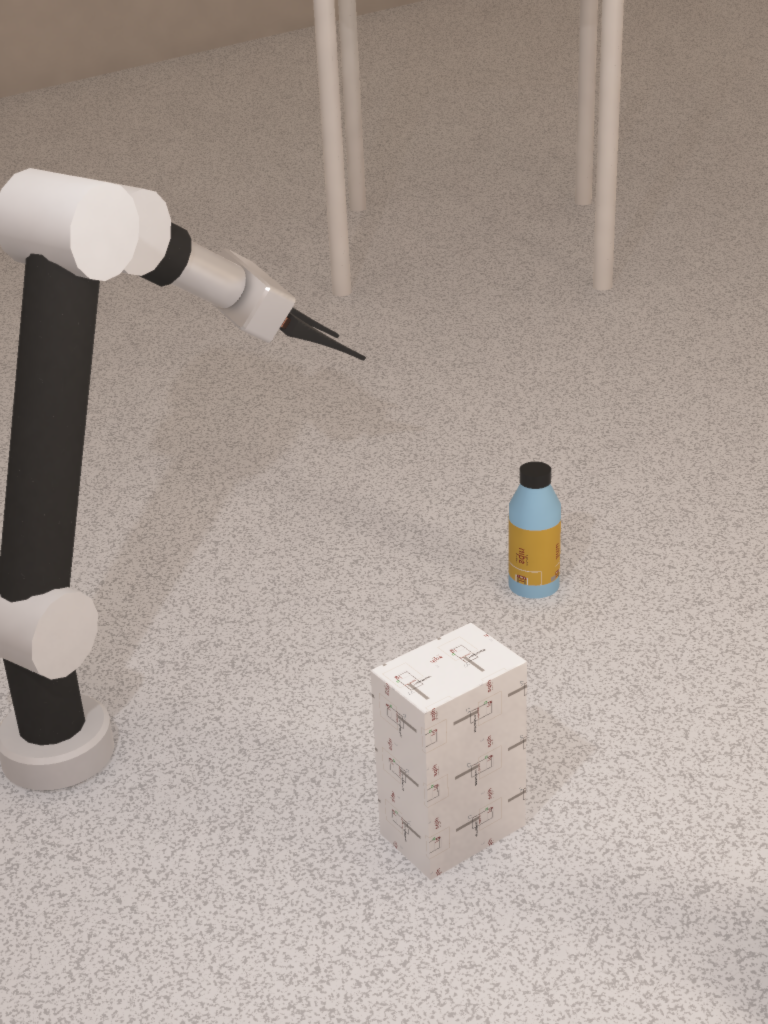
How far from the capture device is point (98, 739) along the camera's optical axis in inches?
46.18

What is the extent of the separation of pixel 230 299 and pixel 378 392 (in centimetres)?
52.4

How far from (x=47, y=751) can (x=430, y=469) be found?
610 millimetres

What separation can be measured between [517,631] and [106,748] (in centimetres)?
39.6

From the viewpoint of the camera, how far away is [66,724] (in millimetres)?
1163

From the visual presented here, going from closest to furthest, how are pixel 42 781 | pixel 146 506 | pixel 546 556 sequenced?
pixel 42 781 → pixel 546 556 → pixel 146 506

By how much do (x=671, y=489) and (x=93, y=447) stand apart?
2.225 ft

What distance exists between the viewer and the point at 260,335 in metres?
1.29

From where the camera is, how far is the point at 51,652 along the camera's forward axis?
1107 mm

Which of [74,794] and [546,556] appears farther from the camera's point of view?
[546,556]

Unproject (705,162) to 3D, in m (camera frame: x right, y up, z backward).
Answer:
(0.577, 0.628, -2.550)

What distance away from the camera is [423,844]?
41.43 inches

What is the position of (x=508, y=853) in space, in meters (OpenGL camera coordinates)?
(0.095, -0.261, -1.085)

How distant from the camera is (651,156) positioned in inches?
102.18

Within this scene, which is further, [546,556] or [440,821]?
[546,556]

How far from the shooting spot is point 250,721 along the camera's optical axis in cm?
123.6

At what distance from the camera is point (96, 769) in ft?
3.87
